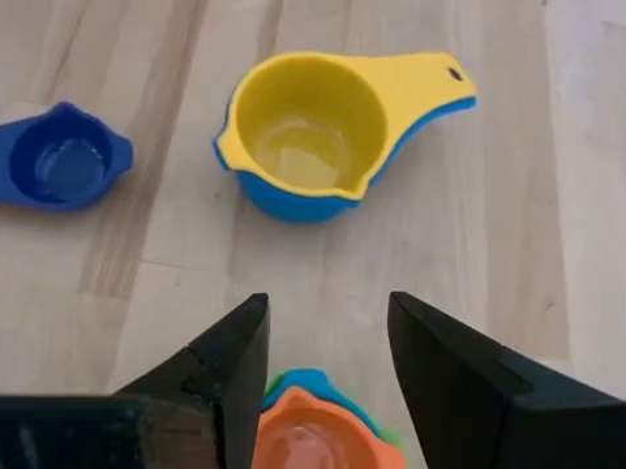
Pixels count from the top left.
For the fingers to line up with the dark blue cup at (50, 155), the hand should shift 5.2 inches left.
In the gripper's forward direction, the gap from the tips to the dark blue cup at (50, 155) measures 4.7 inches.
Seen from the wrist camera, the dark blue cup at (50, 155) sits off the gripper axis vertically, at 0.8 inches up.
